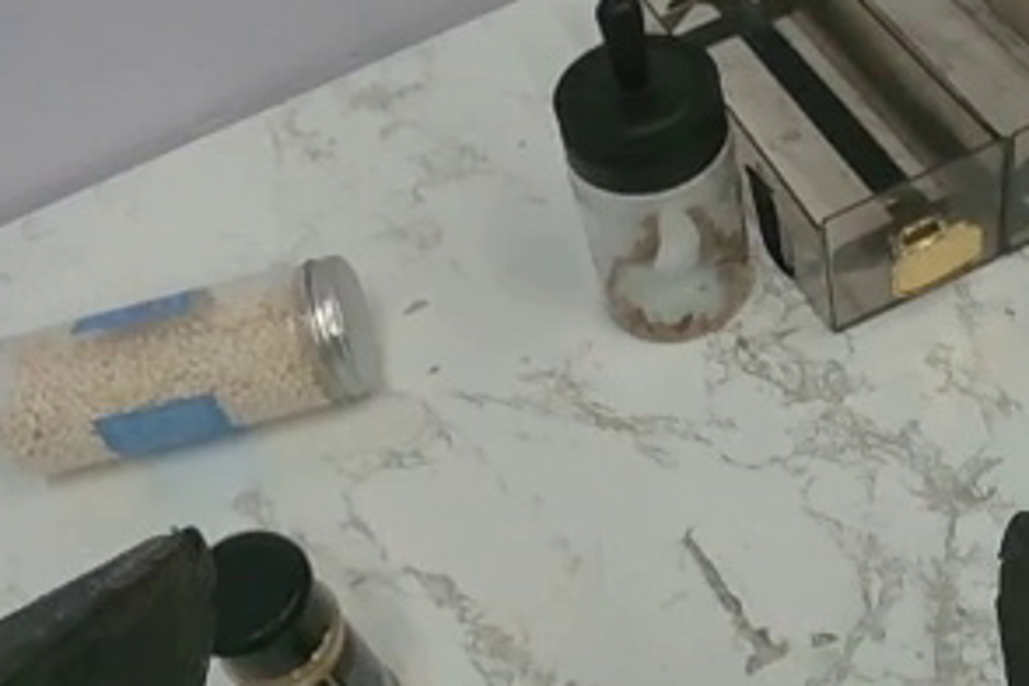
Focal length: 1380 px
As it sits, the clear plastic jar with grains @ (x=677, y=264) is 8 cm tall.
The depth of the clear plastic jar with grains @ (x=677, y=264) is 53 cm.
